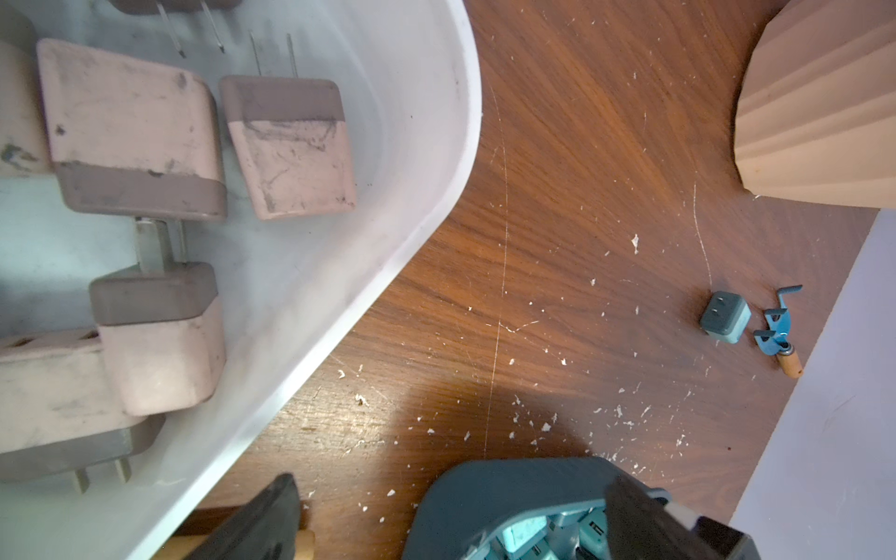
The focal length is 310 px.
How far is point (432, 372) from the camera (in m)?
0.21
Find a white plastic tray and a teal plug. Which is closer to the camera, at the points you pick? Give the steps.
White plastic tray: at (303, 273), depth ≈ 15.1 cm
Teal plug: at (726, 316), depth ≈ 32.9 cm
Comparison: 15.1 < 32.9
Closer: white plastic tray
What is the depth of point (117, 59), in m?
0.09
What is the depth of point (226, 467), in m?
0.10
